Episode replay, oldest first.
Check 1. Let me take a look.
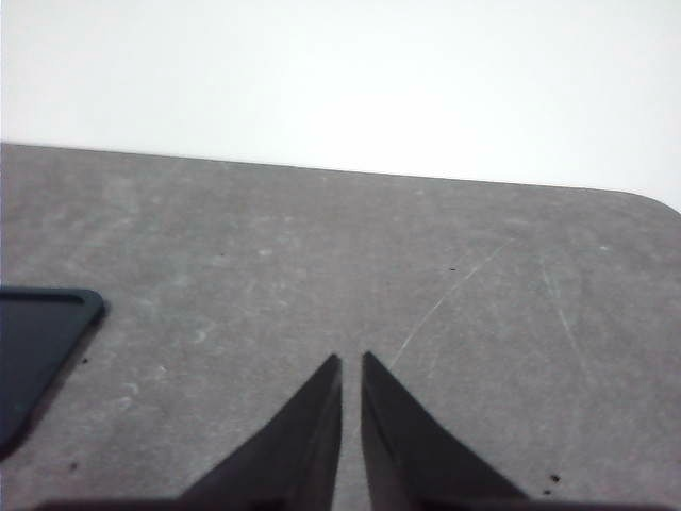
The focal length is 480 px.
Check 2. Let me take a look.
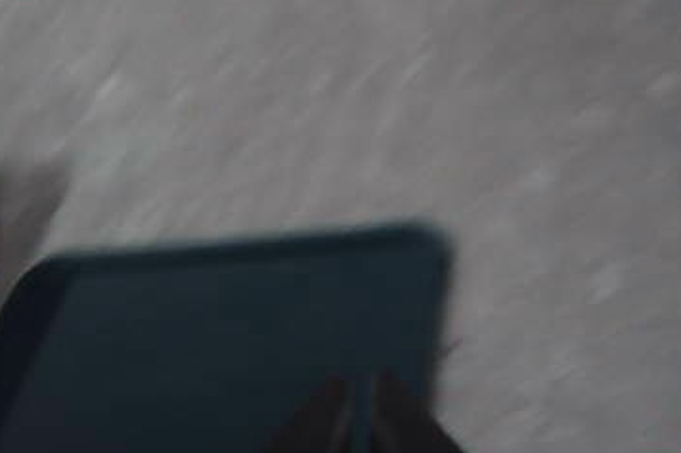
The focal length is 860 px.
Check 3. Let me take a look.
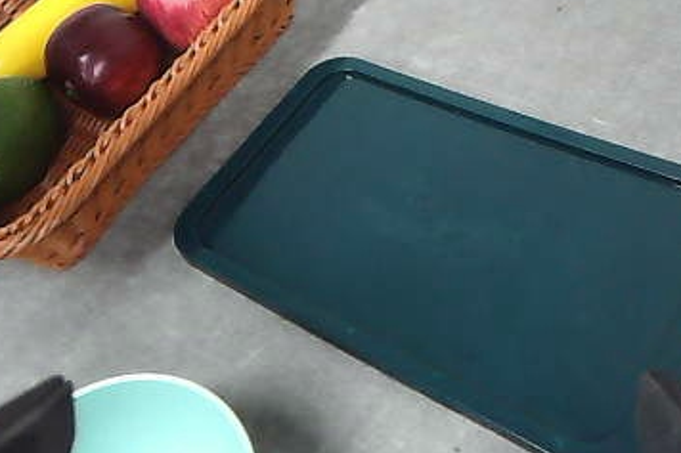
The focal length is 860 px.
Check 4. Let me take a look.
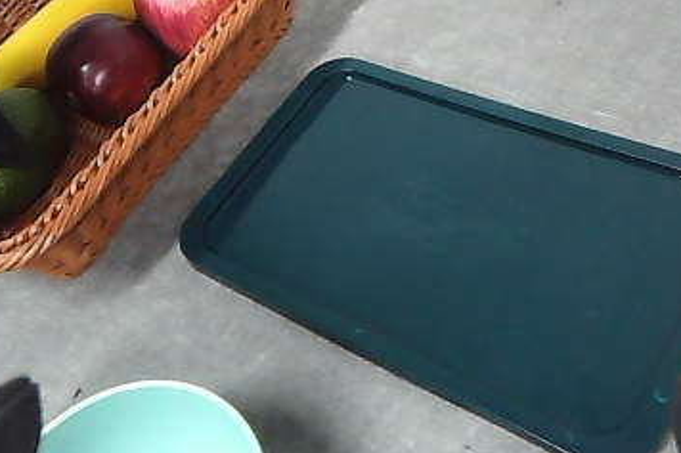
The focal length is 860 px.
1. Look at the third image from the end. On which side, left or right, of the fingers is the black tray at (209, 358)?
left
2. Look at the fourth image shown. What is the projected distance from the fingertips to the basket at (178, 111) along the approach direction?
364 millimeters
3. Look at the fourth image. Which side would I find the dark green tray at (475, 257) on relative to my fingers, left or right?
right
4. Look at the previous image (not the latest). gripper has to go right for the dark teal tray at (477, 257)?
yes
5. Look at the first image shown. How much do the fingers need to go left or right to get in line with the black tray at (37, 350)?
left by 205 millimeters
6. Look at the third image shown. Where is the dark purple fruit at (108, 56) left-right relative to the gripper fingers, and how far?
left by 140 millimeters
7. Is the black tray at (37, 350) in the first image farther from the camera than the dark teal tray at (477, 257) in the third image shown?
no
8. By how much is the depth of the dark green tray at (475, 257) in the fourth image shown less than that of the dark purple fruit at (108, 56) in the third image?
70 millimeters
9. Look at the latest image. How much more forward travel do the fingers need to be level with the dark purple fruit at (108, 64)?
380 millimeters
